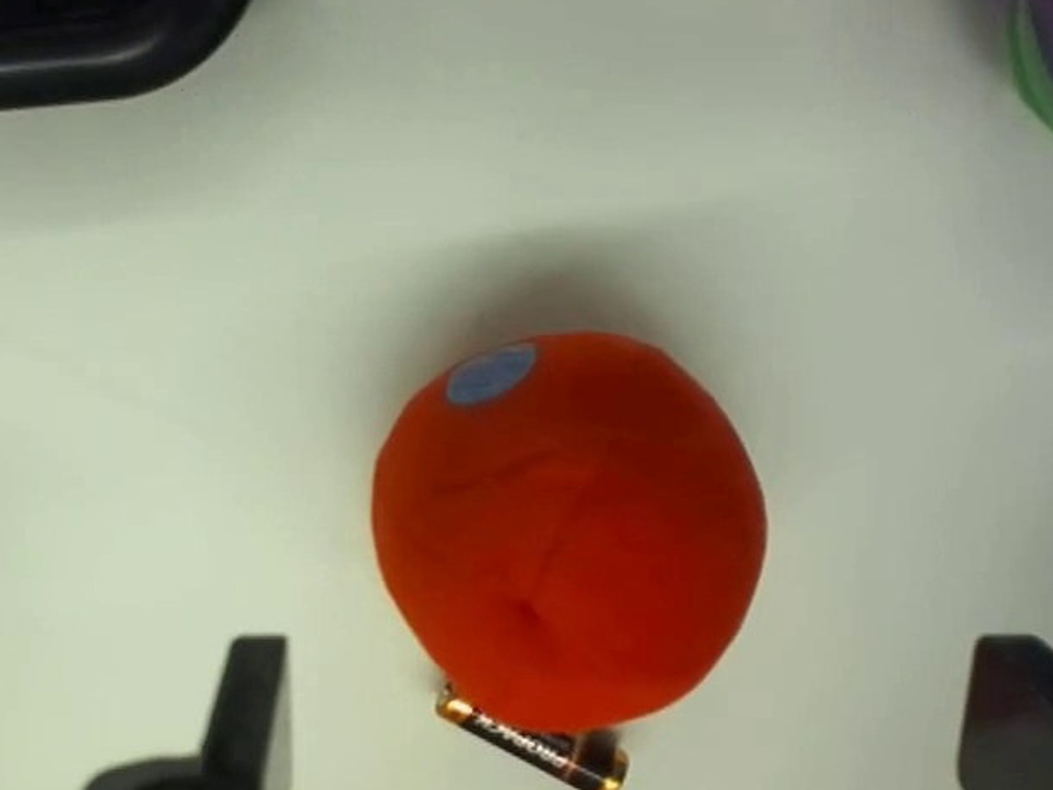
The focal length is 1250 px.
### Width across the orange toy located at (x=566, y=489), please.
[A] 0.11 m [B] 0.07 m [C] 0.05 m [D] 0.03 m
[B] 0.07 m

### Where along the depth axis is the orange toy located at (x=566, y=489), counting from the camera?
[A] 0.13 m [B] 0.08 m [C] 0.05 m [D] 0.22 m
[D] 0.22 m

